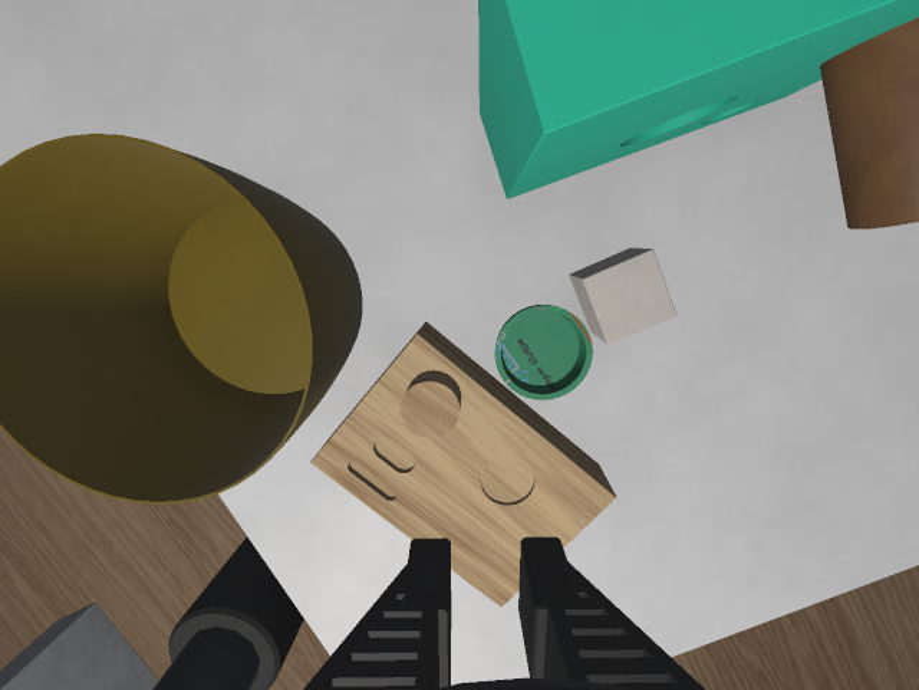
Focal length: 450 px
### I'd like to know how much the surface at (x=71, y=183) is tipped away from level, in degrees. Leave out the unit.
87

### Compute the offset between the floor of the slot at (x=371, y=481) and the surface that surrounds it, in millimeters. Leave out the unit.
5

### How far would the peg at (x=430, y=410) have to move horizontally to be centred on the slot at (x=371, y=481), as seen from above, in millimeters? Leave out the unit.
70

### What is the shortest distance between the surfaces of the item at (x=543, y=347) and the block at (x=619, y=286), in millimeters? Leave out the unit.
4

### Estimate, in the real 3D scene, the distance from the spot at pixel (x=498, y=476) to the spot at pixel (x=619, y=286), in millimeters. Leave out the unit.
137

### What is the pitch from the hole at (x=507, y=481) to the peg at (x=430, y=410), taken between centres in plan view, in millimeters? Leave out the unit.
71

